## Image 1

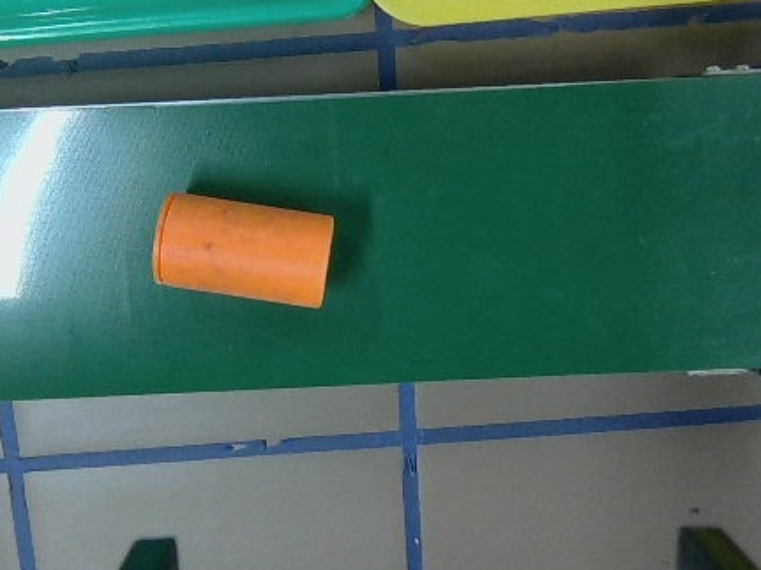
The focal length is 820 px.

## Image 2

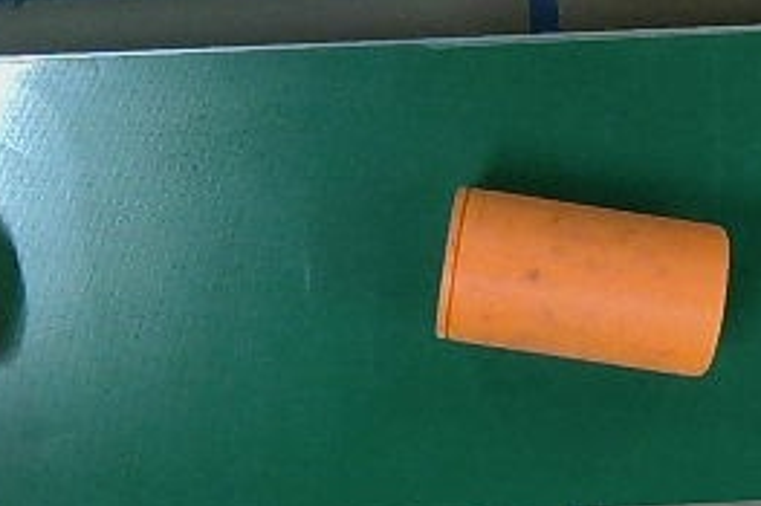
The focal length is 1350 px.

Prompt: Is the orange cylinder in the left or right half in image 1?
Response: left

